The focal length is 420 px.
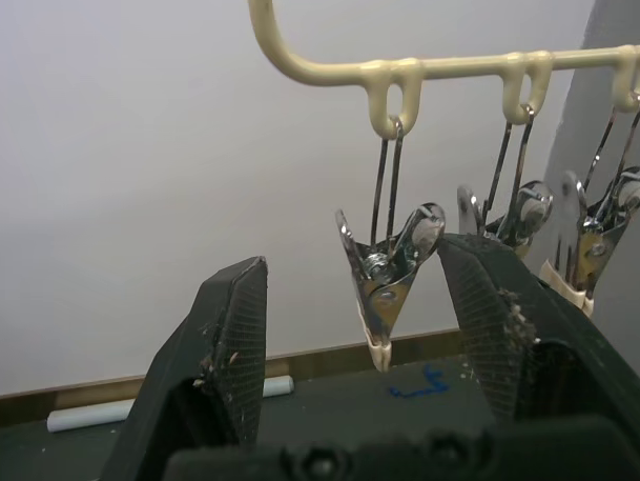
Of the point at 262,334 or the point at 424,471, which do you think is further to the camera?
the point at 262,334

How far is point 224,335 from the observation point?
71 mm

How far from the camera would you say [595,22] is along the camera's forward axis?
63.3cm

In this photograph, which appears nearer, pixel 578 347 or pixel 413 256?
pixel 578 347

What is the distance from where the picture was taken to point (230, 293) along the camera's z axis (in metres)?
0.080

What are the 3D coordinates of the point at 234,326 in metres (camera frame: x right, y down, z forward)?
(-0.016, 0.016, 0.077)

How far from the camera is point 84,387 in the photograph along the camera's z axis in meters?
0.846

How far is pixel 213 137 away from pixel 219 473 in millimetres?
639

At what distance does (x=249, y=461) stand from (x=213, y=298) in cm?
3.2

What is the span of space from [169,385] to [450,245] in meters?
0.068

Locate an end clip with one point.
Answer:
(387, 285)

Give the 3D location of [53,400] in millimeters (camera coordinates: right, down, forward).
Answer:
(-544, 326, 846)

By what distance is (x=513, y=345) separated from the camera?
6.7cm

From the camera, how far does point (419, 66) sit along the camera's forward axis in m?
0.162

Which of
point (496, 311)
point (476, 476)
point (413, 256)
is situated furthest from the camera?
point (413, 256)

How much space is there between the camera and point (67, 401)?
85.3 centimetres

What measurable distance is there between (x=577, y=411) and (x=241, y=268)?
6.7 cm

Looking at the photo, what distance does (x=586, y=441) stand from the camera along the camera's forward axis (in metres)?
0.050
